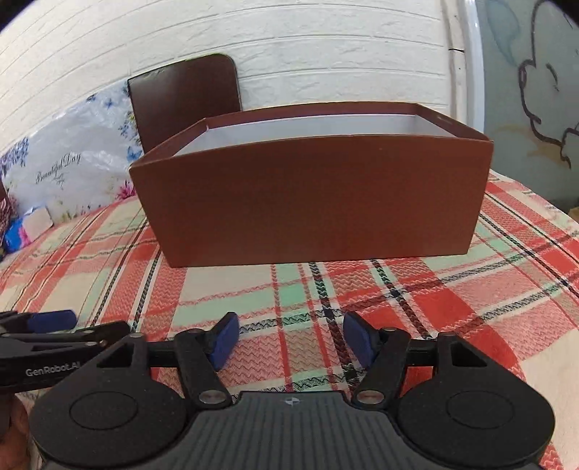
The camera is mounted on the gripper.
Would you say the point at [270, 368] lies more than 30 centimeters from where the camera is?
No
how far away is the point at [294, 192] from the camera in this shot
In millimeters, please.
Around 189 millimeters.
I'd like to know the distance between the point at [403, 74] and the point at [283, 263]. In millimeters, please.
Just about 529 millimeters.
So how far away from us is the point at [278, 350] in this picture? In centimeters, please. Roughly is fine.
It's about 15 centimeters away.
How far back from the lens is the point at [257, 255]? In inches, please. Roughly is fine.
The camera is 9 inches from the point at [257, 255].
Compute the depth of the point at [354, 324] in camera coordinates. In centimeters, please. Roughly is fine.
Somewhere near 11 centimeters.
